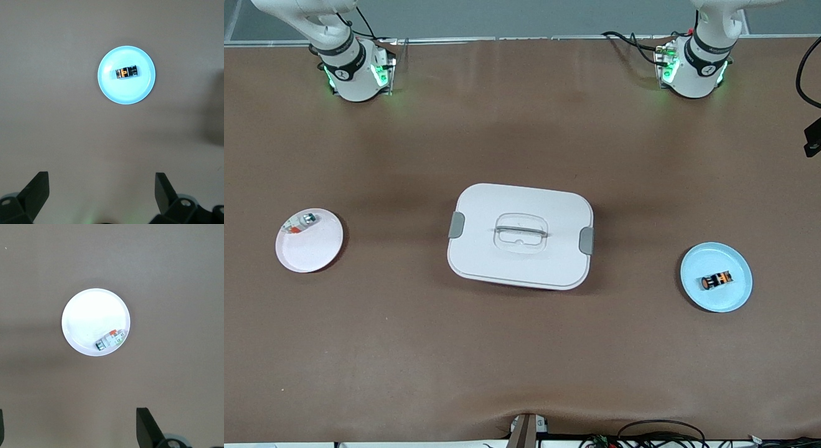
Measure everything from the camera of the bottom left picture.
is the spot at pixel (86, 276) closer than 0.3 meters to the camera
no
How far away does the spot at pixel (180, 447) sit from the point where this was shot?
0.107 meters
How far is the spot at pixel (180, 447) from the pink plate located at (83, 321)?
0.529 meters
